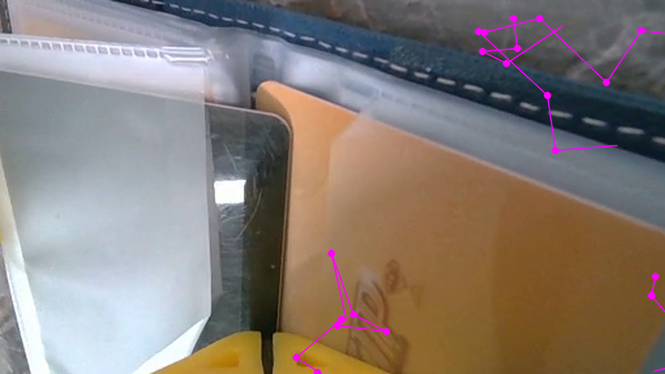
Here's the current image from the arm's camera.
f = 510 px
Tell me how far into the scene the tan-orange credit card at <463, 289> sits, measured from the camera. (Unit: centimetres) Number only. 6.2
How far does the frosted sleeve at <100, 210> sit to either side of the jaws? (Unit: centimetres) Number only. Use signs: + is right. -3.1
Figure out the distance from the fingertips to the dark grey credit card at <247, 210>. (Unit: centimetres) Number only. 3.2
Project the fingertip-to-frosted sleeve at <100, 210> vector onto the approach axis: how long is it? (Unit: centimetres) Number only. 1.0
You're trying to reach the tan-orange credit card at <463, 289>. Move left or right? right
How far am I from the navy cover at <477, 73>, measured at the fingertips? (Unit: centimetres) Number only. 6.2
